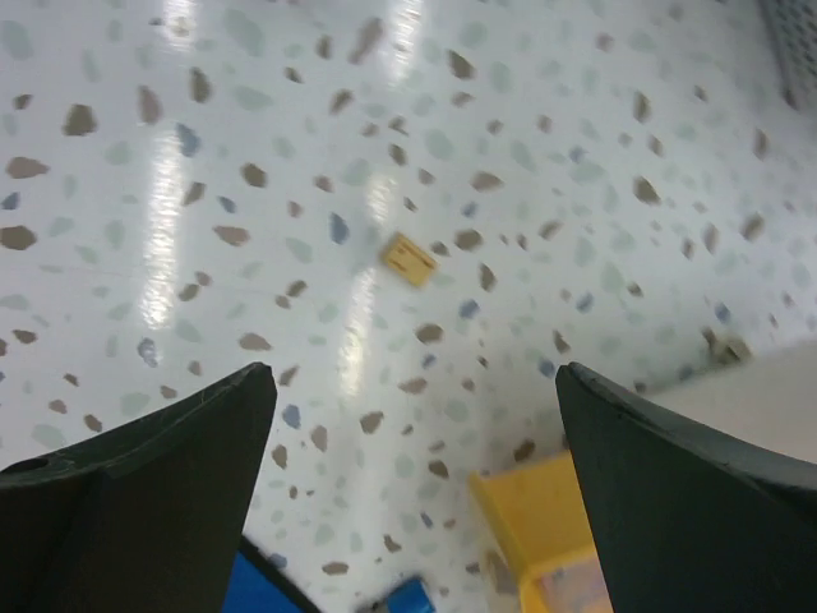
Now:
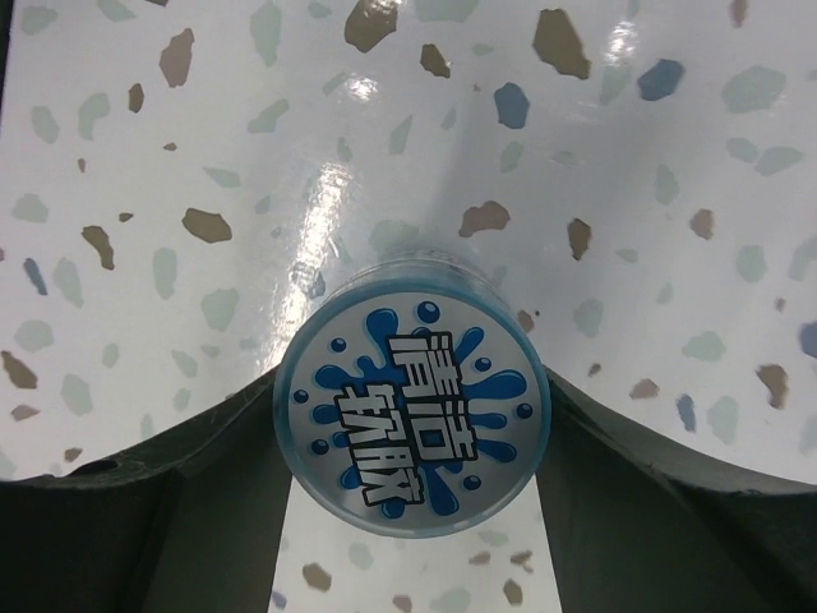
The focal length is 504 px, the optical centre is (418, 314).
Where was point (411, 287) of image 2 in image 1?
out of view
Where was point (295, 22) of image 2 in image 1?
out of view
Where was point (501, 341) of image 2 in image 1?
out of view
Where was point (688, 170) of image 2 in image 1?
out of view
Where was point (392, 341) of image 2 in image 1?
out of view
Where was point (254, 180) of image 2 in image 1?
out of view
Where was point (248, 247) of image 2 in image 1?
out of view
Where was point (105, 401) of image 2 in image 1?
[43, 43]
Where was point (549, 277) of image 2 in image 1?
out of view
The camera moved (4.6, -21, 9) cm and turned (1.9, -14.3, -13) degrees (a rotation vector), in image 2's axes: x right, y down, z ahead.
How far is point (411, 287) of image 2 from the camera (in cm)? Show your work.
Same point in image 1: out of view, so can't triangulate
Estimated depth: about 10.7 cm
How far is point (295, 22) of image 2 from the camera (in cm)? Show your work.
Same point in image 1: out of view, so can't triangulate
Estimated depth: about 17.8 cm
